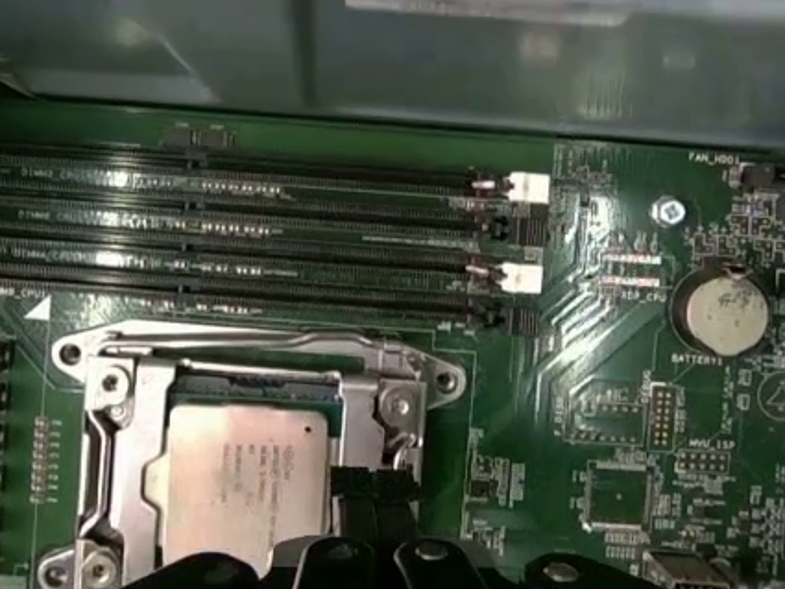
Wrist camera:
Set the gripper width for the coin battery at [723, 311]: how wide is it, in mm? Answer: 23 mm.
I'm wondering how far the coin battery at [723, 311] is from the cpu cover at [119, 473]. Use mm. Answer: 152 mm.
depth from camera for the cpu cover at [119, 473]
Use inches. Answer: 7.0 in.
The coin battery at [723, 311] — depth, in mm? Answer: 176 mm.
